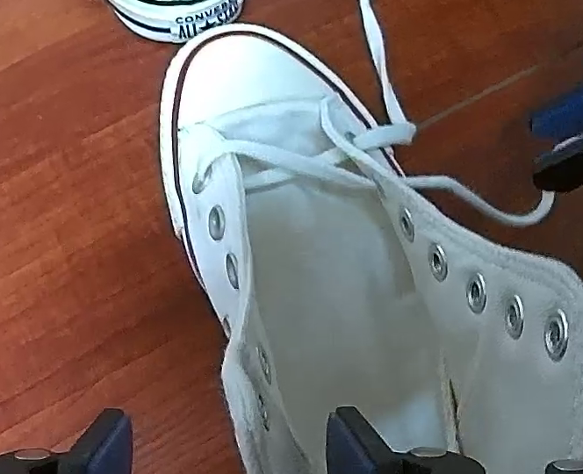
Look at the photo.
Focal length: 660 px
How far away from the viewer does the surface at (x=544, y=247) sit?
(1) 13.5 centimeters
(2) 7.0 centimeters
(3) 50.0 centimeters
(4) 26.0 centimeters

(4) 26.0 centimeters

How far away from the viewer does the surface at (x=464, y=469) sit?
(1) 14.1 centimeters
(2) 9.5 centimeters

(2) 9.5 centimeters

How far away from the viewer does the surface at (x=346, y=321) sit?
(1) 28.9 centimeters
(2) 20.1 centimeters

(2) 20.1 centimeters

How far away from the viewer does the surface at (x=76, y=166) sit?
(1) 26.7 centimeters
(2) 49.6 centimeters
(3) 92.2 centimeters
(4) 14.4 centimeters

(1) 26.7 centimeters

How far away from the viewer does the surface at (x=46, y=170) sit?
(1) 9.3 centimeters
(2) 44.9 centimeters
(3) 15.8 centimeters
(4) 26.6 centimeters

(4) 26.6 centimeters

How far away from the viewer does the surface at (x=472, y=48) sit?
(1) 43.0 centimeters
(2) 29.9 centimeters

(2) 29.9 centimeters

